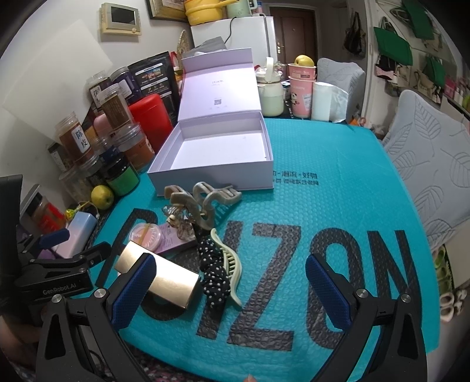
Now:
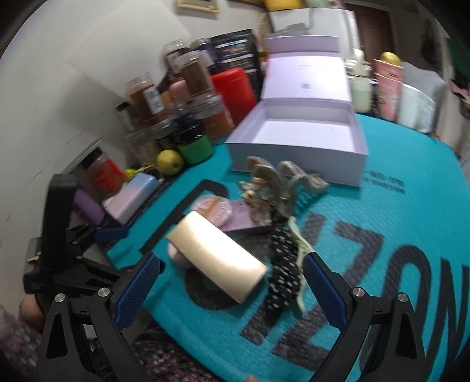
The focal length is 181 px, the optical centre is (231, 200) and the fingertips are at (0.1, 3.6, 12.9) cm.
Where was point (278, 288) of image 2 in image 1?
[210, 290]
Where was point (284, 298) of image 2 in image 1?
[218, 297]
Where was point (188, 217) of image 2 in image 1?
[127, 246]
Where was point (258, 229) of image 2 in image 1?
[187, 245]
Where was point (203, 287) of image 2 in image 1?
[155, 304]
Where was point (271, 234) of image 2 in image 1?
[198, 247]
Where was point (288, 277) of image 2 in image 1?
[216, 279]
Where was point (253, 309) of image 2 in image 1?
[200, 312]
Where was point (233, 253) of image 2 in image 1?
[170, 270]
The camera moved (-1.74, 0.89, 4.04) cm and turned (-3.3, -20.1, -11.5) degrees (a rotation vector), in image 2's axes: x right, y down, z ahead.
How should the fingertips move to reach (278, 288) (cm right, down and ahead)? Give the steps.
In image 1: (210, 290)
Lens distortion: too large to triangulate
Estimated depth ≈ 14.0 cm
Right of the camera ≈ 4.1 cm
Down from the camera ≈ 7.6 cm
From the fingertips = (right, down, depth) - fingertips = (4.1, 7.6, 14.0) - (0.1, 3.6, 12.9) = (4.0, 4.0, 1.1) cm
Between the fingers? no
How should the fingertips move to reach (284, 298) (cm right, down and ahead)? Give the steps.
In image 1: (218, 297)
Lens distortion: too large to triangulate
Estimated depth ≈ 13.3 cm
Right of the camera ≈ 4.5 cm
Down from the camera ≈ 8.4 cm
From the fingertips = (right, down, depth) - fingertips = (4.5, 8.4, 13.3) - (0.1, 3.6, 12.9) = (4.4, 4.8, 0.4) cm
Between the fingers? no
